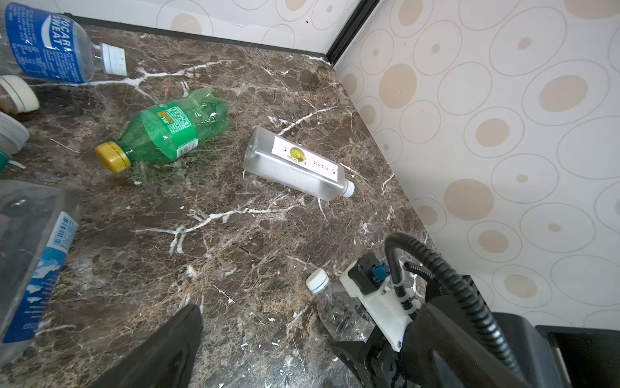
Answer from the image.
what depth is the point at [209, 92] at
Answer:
30.5 cm
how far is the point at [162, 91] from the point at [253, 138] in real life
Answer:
15.6 cm
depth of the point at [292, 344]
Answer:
29.0 cm
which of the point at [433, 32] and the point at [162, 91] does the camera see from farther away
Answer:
The point at [433, 32]
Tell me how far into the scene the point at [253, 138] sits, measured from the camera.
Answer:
32.3 cm
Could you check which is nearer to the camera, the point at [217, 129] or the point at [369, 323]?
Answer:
The point at [217, 129]
